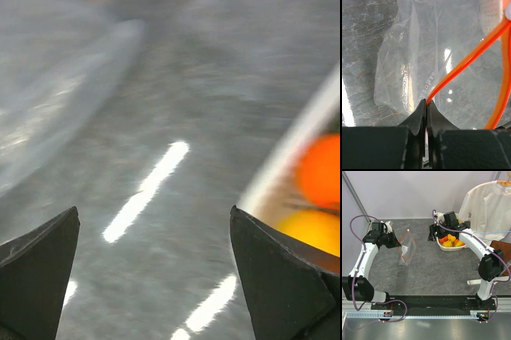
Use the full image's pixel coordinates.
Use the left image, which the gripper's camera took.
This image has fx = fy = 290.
Q: By how much should the gripper move forward to bring its tips level with the bag at column 20, row 95?
(1) 63cm
(2) 29cm
A: 2
Q: Is the bag at column 20, row 95 to the gripper's left or to its right?
(1) right
(2) left
A: 2
